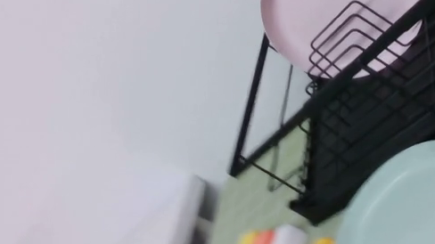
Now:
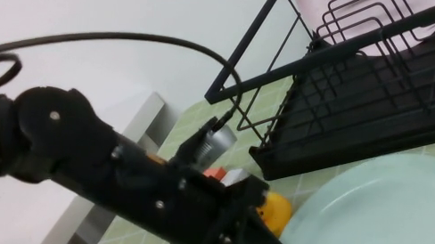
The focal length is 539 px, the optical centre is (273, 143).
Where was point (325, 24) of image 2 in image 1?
[315, 64]
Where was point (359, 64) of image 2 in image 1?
[361, 87]
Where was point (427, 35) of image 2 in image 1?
[413, 36]
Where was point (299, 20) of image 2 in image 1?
[293, 67]
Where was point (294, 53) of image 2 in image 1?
[300, 98]
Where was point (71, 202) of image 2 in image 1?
out of view
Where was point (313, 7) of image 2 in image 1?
[299, 52]
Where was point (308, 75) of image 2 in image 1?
[321, 113]
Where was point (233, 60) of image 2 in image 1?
[243, 129]
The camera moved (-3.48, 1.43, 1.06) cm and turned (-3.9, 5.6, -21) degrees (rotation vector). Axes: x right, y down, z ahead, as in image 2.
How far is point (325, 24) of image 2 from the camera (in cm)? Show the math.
Same point in image 1: (315, 64)
Lens distortion: small
Corrected for the turn = (315, 64) rotated by (3.9, -5.6, 21) degrees = (296, 38)
Parallax in x = 296 - 325 = -29 px
Pixels from centre = 296 - 273 = 23 px
Depth = (focal length * move right - pixels from centre * move ahead) / parallax = (539 * (-3.48) - 23 * 1.06) / (-29) = (-1875.72 - 24.38) / (-29) = -1900.1 / (-29) = 65.5 cm
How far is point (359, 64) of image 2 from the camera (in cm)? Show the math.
Same point in image 1: (361, 87)
Lens distortion: small
Corrected for the turn = (361, 87) rotated by (3.9, -5.6, 21) degrees = (330, 77)
Parallax in x = 330 - 359 = -29 px
Pixels from centre = 330 - 273 = 57 px
Depth = (focal length * move right - pixels from centre * move ahead) / parallax = (539 * (-3.48) - 57 * 1.06) / (-29) = (-1875.72 - 60.42) / (-29) = -1936.14 / (-29) = 66.8 cm
